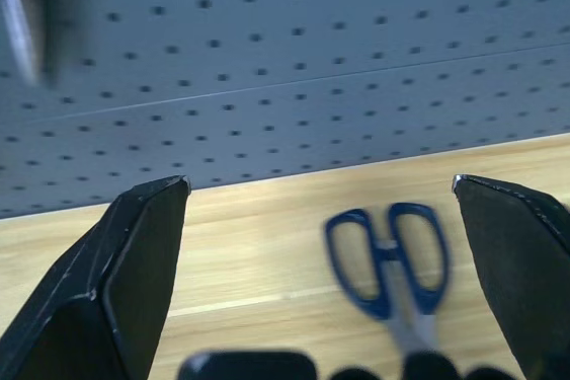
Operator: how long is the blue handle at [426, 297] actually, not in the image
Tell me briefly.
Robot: At full length, the blue handle at [426, 297] measures close to 7.0 cm.
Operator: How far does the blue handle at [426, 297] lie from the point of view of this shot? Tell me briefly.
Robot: Measured from the camera, the blue handle at [426, 297] is 24.6 cm away.
